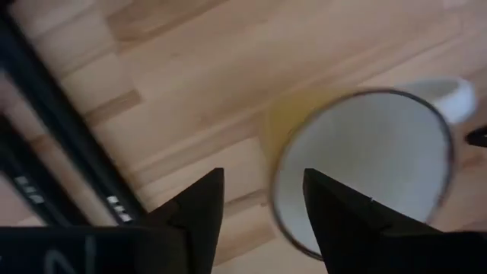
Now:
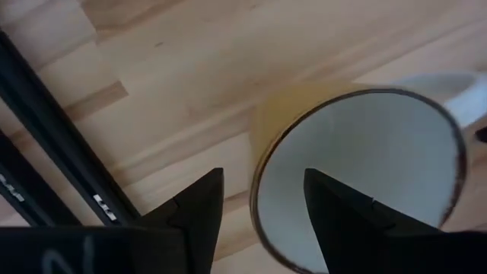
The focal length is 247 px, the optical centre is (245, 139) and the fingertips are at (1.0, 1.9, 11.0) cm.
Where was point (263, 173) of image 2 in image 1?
[276, 173]
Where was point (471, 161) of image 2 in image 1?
[461, 162]
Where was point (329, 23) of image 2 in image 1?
[331, 36]
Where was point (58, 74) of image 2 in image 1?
[80, 82]
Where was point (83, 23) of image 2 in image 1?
[104, 37]
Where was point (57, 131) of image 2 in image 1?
[77, 135]
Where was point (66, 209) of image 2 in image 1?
[78, 210]
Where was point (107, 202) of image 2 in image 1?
[122, 204]
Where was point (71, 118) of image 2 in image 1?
[90, 123]
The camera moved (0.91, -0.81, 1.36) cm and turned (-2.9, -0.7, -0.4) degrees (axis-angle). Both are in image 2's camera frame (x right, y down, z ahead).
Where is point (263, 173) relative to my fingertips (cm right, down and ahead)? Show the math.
In image 1: (276, 173)
Lens distortion: small
Without the rotation = (276, 173) rotated by (2.9, 0.7, 0.4) degrees = (279, 161)
Disparity in x = 279 - 263 = 16 px
Pixels from centre = 279 - 245 = 34 px
Depth = (focal length * move right - pixels from centre * move ahead) / disparity = (247 * 0.91 - 34 * 1.36) / 16 = (224.77 - 46.24) / 16 = 178.53 / 16 = 11.2 cm
Right of the camera = (x - centre x) * depth / focal length = (263 - 245) * 11.2 / 247 = 0.8 cm
Down from the camera = (y - centre y) * depth / focal length = (173 - 139) * 11.2 / 247 = 1.5 cm
Offset = (right, down, depth) - fingertips = (0.8, 1.5, 11.2) - (1.0, 1.9, 11.0) = (-0.2, -0.4, 0.2) cm
Between the fingers? yes
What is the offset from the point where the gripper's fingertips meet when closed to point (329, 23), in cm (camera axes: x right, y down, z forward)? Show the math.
In image 1: (331, 36)
Lens distortion: small
Without the rotation = (331, 36) rotated by (2.9, 0.7, 0.4) degrees = (337, 21)
Disparity in x = 337 - 329 = 8 px, too small to triangulate
Estimated depth: about 18.5 cm
Right of the camera: about 6.4 cm
Down from the camera: about -8.8 cm
Offset = (right, down, depth) - fingertips = (6.4, -8.8, 18.5) - (1.0, 1.9, 11.0) = (5.4, -10.7, 7.5) cm
Between the fingers? no
